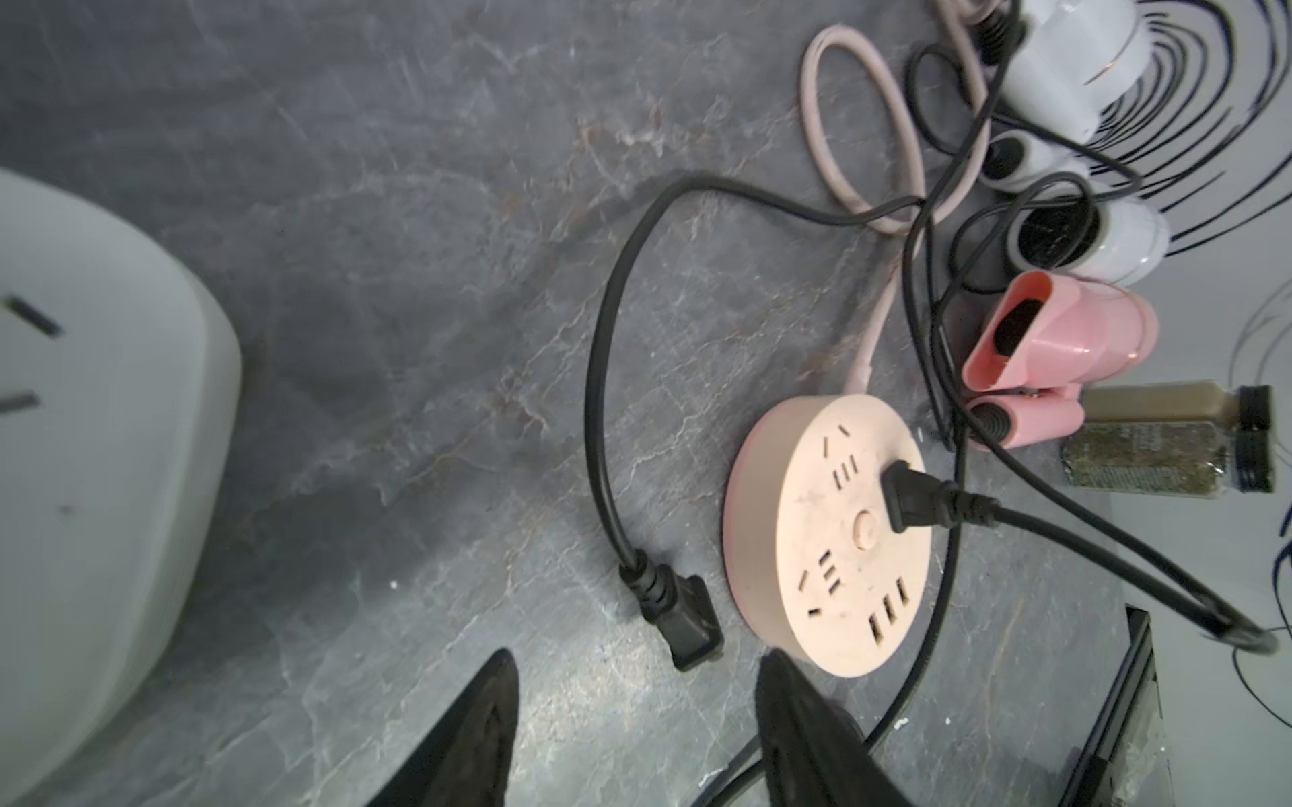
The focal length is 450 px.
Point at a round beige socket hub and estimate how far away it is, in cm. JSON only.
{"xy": [828, 575], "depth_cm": 17.8}
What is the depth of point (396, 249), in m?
0.13
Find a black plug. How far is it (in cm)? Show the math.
Location: (675, 600)
Edge pixels: (651, 561), (708, 660)
Span in the image = √((708 - 651)² + (660 - 561)²) = 114 px
Actual span ≈ 3.7 cm
Distance = focal length × actual span / span in the image = 450 × 3.7 / 114 = 14.6 cm
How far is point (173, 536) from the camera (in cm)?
8.2
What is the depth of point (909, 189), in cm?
27.5
